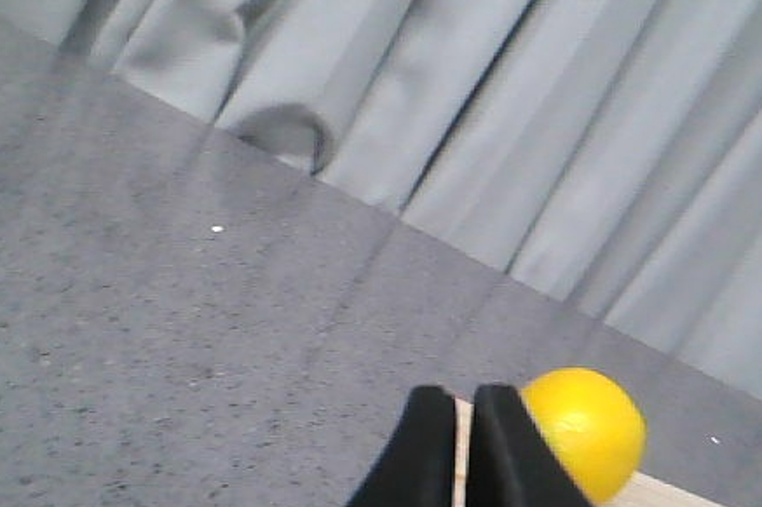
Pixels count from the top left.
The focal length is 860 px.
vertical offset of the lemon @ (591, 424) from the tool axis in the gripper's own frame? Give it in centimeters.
down 16.2
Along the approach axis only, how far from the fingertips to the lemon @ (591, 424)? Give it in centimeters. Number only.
23.6
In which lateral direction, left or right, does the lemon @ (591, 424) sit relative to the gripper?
right
